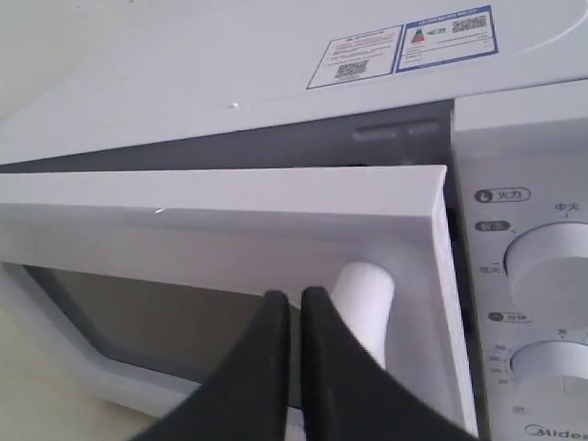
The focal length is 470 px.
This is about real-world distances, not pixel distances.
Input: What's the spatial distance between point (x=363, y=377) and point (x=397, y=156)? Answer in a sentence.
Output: Taking depth into account, point (x=363, y=377) and point (x=397, y=156) are 150 millimetres apart.
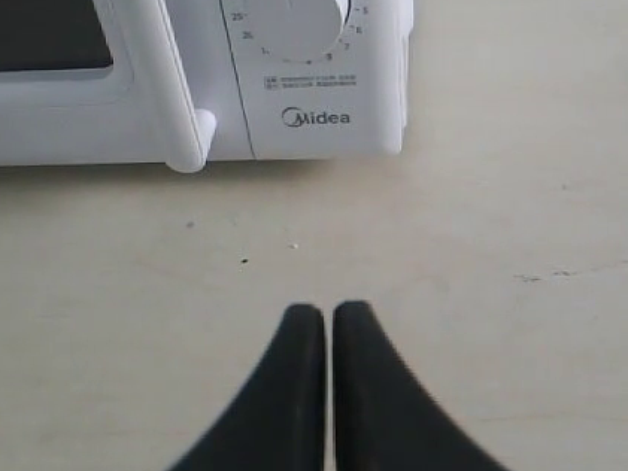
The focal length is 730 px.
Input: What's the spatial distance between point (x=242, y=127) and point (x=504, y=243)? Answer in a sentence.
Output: Taking depth into account, point (x=242, y=127) and point (x=504, y=243) are 145 millimetres apart.
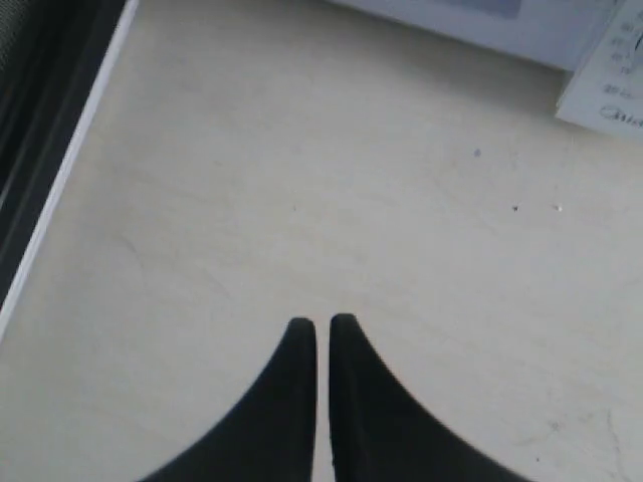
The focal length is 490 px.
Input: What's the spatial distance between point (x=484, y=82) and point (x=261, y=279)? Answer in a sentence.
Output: Taking depth into account, point (x=484, y=82) and point (x=261, y=279) are 209 millimetres apart.
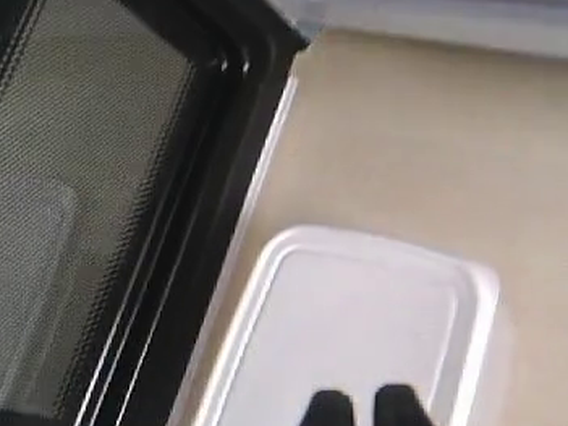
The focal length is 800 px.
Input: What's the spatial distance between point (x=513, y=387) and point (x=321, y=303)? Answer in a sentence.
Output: Taking depth into account, point (x=513, y=387) and point (x=321, y=303) are 104 millimetres apart.
